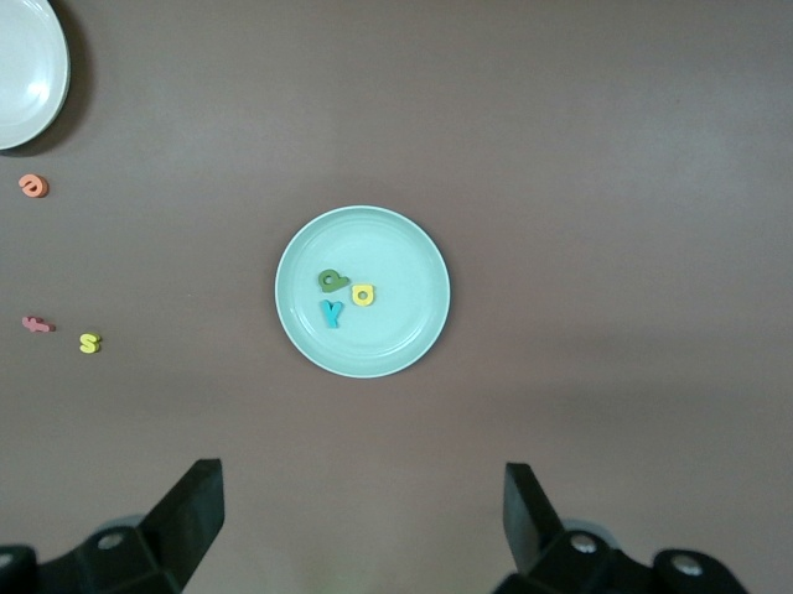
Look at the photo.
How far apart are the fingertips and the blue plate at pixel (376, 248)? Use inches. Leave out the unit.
16.1

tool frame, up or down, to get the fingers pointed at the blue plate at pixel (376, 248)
up

